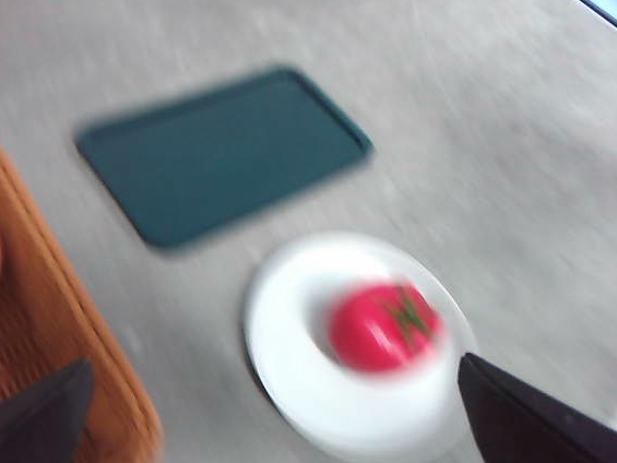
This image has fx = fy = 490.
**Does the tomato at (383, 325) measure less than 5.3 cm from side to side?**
No.

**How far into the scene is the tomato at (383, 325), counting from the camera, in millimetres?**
355 mm.

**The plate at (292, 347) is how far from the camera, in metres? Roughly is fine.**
0.39 m.

